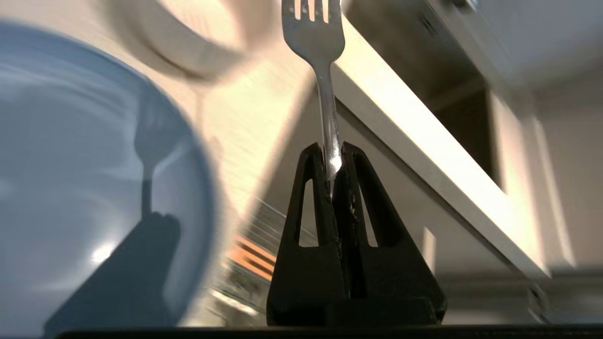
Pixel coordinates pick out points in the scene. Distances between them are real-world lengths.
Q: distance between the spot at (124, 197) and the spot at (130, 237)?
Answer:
That's roughly 0.025 m.
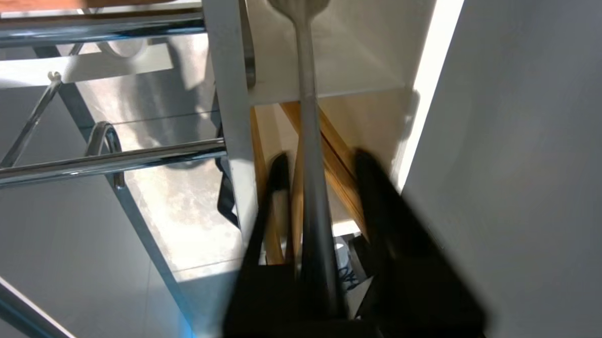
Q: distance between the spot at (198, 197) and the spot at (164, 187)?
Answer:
That's roughly 0.097 m.
